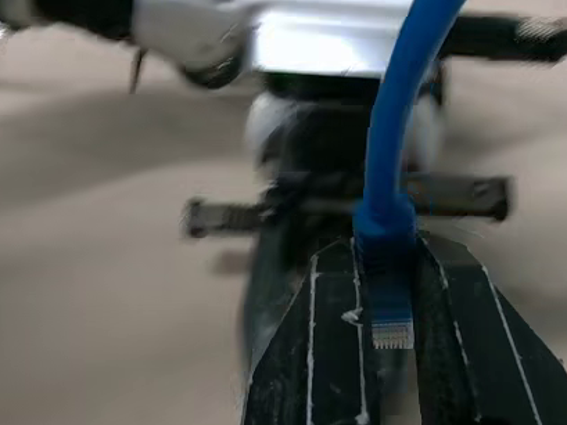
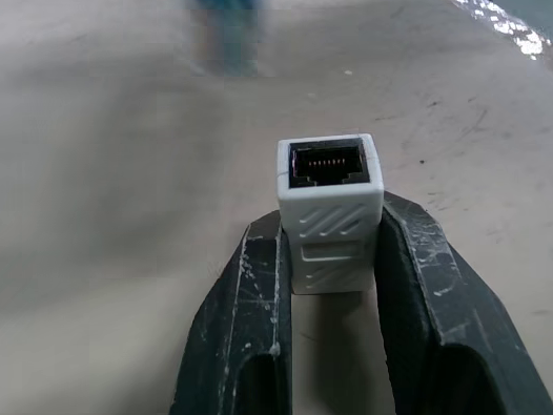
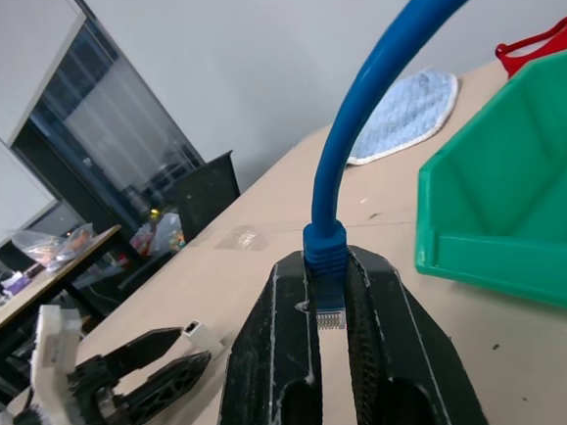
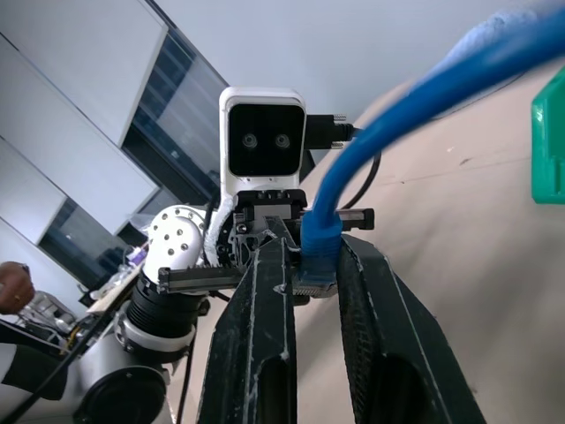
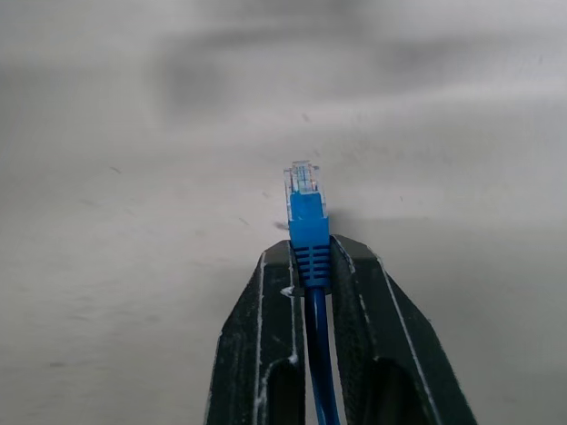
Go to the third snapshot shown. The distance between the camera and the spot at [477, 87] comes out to 51 centimeters.
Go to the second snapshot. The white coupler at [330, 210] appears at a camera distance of 8 centimeters.
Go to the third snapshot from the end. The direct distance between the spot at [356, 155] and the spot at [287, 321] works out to 51 centimeters.
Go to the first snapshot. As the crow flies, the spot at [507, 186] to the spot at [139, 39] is 15 centimeters.
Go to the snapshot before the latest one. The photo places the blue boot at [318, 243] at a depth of 9 centimeters.
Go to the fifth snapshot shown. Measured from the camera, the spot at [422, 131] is 15 centimeters away.
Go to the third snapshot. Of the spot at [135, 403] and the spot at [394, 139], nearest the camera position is the spot at [135, 403].
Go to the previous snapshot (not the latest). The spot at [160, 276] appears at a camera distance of 16 centimeters.
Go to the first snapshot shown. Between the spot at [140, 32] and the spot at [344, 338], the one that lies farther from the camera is the spot at [140, 32].
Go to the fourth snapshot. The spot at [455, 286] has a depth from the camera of 24 centimeters.
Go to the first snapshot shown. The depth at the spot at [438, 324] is 7 centimeters.
